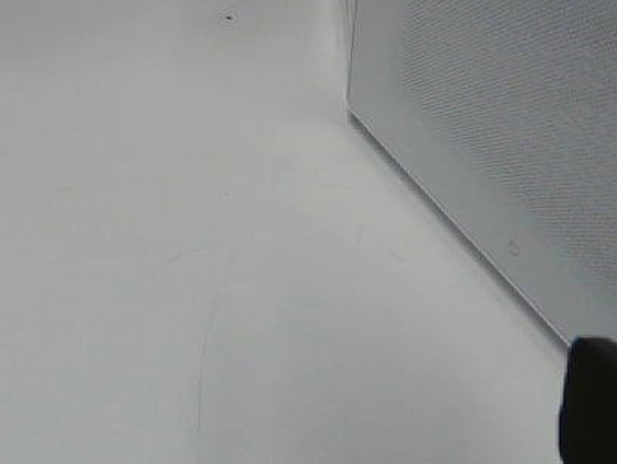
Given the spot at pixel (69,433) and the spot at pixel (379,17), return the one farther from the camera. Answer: the spot at pixel (379,17)
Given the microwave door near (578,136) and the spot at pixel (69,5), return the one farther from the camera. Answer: the spot at pixel (69,5)
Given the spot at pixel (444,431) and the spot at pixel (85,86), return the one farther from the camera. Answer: the spot at pixel (85,86)
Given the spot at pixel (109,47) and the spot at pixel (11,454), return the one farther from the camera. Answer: the spot at pixel (109,47)
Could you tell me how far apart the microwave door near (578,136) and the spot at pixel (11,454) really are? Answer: 31.7 centimetres
